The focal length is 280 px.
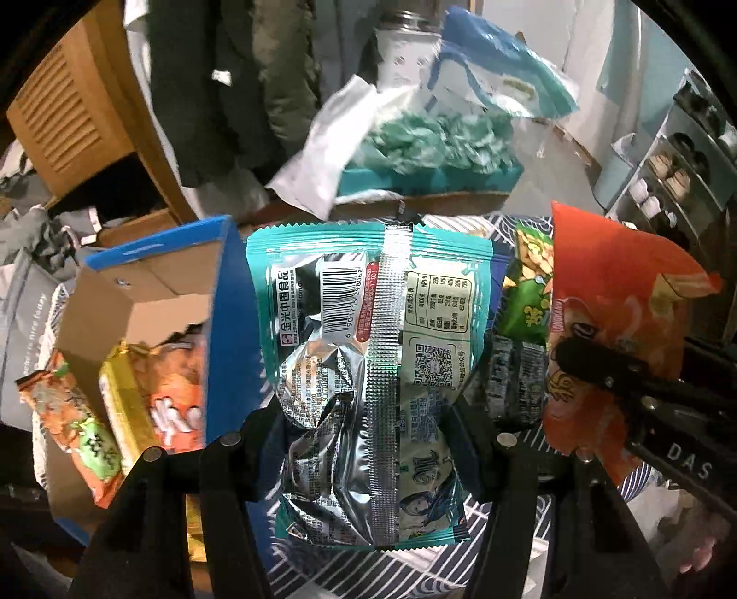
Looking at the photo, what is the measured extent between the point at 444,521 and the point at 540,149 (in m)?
0.497

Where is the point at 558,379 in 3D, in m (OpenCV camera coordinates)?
(0.097, 0.035, 0.115)

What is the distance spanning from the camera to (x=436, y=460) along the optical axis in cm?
9.1

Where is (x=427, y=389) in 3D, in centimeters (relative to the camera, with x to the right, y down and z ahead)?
(2.1, 2.7, 9.2)

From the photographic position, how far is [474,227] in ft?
1.058

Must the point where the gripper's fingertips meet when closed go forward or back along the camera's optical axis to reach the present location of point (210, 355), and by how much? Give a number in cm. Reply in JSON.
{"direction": "forward", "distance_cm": 2.9}

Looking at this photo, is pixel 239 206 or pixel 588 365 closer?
pixel 588 365

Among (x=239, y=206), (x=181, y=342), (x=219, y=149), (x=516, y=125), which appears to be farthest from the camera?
(x=239, y=206)

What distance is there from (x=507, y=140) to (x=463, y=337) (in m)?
0.442

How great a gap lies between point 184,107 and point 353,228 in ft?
1.605

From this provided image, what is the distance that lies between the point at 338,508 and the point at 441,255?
9.9 cm

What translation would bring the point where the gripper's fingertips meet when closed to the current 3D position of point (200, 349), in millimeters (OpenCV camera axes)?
(-157, 2, 102)

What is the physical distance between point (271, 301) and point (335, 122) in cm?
41.1

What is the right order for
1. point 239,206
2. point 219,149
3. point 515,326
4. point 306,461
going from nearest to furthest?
point 306,461, point 515,326, point 219,149, point 239,206

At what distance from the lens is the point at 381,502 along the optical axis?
8.3 centimetres

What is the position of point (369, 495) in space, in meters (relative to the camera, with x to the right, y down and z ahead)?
(0.001, 0.064, 0.083)

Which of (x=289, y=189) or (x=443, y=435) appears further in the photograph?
(x=289, y=189)

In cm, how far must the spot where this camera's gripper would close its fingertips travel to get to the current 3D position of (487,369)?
16.0

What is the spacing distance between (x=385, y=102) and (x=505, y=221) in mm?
320

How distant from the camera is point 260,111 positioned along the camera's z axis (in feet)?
1.218

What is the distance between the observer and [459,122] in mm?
367

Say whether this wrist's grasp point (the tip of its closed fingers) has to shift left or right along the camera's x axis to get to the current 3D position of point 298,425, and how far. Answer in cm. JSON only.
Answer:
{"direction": "left", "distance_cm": 2.3}

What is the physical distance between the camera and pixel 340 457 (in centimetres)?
8.5

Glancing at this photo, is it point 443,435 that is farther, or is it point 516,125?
point 516,125

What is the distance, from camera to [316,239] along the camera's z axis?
0.095m

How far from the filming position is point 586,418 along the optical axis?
106 mm

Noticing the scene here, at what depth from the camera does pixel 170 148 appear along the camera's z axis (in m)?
0.413
